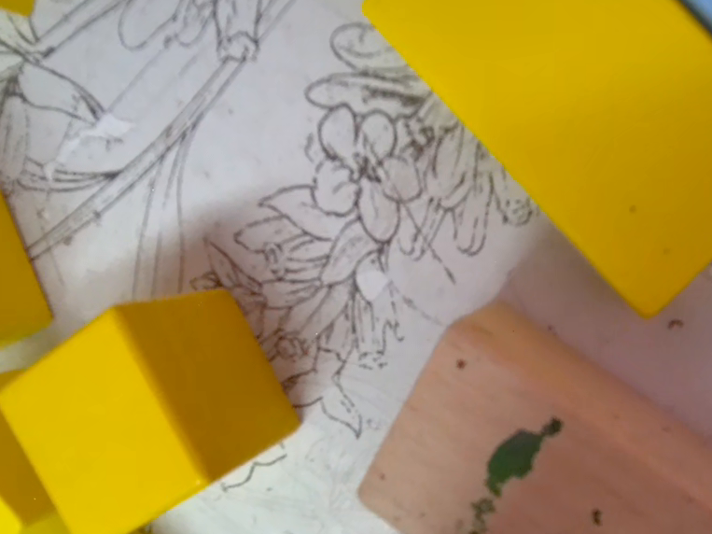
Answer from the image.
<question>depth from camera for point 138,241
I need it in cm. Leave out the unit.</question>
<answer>13.8</answer>
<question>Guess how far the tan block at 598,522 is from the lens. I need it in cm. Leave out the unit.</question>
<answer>7.5</answer>
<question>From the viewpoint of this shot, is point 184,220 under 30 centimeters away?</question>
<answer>yep</answer>
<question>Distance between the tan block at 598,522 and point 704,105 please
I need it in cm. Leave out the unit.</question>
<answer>5.3</answer>
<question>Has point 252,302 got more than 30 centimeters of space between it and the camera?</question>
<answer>nope</answer>
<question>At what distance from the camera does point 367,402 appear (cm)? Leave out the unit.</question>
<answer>12.0</answer>
